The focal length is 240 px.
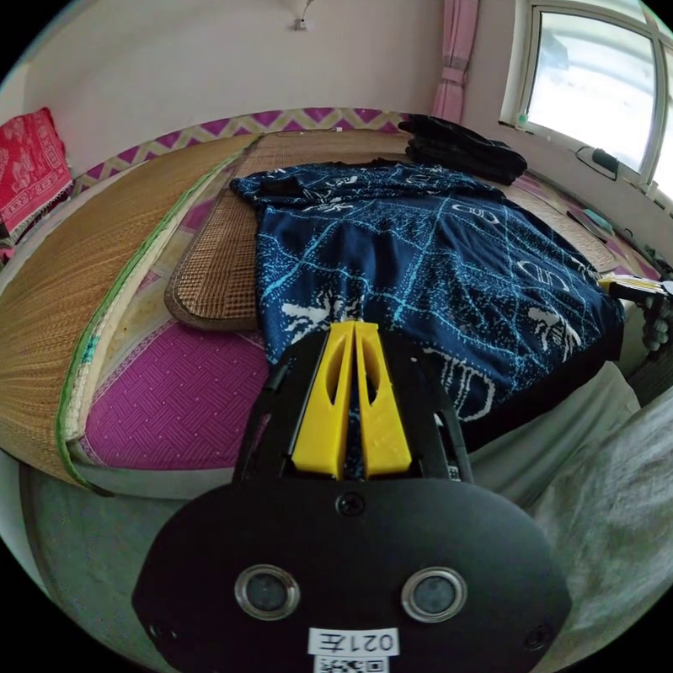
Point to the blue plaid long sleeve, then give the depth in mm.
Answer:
(423, 264), 330 mm

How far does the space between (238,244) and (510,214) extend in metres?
0.630

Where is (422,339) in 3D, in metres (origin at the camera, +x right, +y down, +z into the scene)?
(0.091, 0.003, 0.241)

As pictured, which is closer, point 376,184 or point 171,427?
point 171,427

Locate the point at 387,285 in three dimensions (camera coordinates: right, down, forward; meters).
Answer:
(0.064, -0.063, 0.288)

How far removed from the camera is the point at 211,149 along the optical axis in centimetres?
117.3

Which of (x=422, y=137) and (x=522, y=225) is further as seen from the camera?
(x=422, y=137)

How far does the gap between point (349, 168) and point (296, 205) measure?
35.1cm

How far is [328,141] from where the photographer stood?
1217mm

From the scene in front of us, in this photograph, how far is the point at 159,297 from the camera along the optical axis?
0.313 metres

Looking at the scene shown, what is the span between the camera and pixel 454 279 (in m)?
0.292

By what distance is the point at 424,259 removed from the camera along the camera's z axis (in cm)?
33.9

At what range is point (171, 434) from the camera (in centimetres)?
19.5

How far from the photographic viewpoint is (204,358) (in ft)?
0.815

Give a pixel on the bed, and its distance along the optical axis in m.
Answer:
(170, 408), 0.211 m

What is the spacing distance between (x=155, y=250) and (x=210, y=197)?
0.952ft

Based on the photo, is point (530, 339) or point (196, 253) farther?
point (196, 253)

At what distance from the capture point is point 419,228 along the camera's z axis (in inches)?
14.76

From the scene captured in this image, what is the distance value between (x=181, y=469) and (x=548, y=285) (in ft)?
1.857
